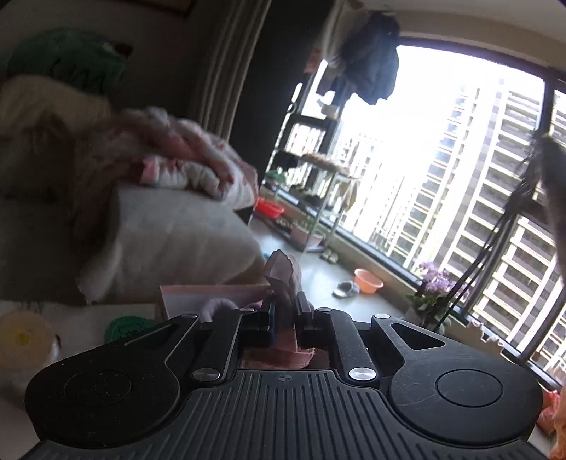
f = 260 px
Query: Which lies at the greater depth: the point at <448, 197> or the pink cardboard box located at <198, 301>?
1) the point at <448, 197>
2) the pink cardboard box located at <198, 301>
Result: 1
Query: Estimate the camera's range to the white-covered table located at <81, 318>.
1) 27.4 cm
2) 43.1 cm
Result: 1
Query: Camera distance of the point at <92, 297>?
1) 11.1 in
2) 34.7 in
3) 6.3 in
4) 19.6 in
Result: 1
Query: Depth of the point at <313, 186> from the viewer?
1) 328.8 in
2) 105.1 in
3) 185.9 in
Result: 2
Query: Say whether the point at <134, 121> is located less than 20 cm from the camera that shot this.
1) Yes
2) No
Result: 2
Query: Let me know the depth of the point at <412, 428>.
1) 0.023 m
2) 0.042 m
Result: 2
